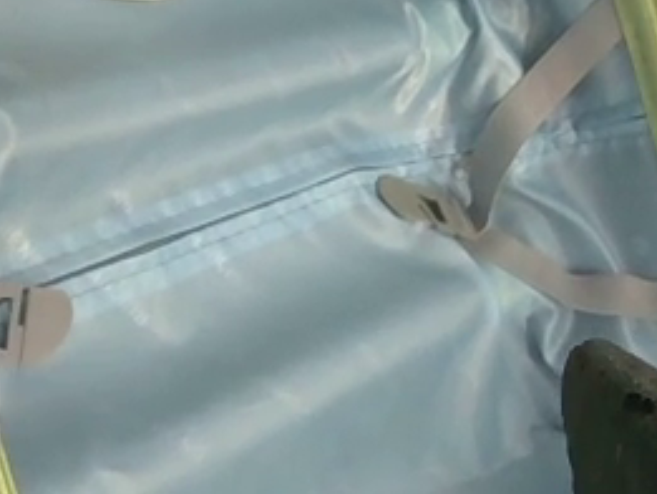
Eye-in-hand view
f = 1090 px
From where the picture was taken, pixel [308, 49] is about 51.3cm away.
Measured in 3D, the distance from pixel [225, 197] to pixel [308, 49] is 9.0cm.
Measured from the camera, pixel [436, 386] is 53.4cm away.
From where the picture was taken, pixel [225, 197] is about 47.2cm away.
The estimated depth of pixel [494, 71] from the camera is 57.9cm.
